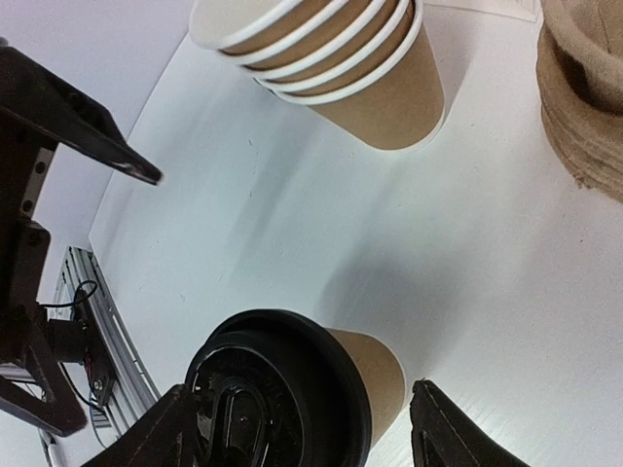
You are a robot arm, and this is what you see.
Taking depth into account, pixel <105, 152> and pixel <557, 330> are 20.5 cm apart.
Seen from the camera, of pixel <541, 338> and pixel <254, 395> the further one is pixel <541, 338>.
Relative to the camera, pixel <105, 152> sits at a depth of 8.1 cm.
Compared with pixel <403, 71>, pixel <469, 58> is farther from the lens by 6.0 cm.
The distance of pixel <254, 395> from pixel <403, 71> is about 14.2 cm.
Pixel <557, 330> lies at roughly 13.3 cm from the camera.
